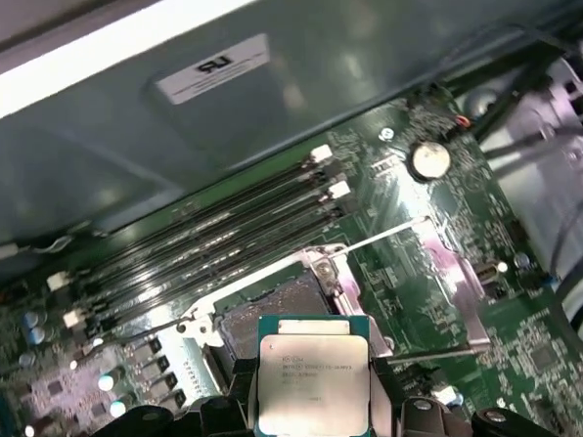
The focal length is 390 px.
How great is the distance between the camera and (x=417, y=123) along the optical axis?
21.6cm

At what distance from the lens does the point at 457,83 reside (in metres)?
0.232

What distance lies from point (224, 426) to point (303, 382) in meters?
0.054

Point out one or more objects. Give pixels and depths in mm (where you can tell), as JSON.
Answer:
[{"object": "cover", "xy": [448, 277], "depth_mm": 210}, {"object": "thin wire lever", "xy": [378, 237]}]

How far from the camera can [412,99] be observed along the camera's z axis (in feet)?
0.711

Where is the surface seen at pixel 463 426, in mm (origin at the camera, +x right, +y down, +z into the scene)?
(46, 56, 103)

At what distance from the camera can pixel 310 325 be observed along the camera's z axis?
0.158m

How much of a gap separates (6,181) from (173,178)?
7.6 cm

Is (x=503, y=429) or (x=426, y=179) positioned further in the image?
(x=426, y=179)

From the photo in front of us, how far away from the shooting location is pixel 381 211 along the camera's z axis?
212mm

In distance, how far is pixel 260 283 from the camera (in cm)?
20.8

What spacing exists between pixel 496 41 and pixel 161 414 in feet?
0.758

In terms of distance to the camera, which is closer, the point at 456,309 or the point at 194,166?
the point at 194,166

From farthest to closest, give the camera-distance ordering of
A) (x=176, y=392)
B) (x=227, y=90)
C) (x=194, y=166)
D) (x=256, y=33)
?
(x=176, y=392), (x=194, y=166), (x=227, y=90), (x=256, y=33)

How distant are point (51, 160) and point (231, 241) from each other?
10.9cm

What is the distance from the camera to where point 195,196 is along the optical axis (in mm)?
212

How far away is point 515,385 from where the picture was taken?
0.677 ft

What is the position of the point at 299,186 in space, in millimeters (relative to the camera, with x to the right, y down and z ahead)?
(4, -17, 208)
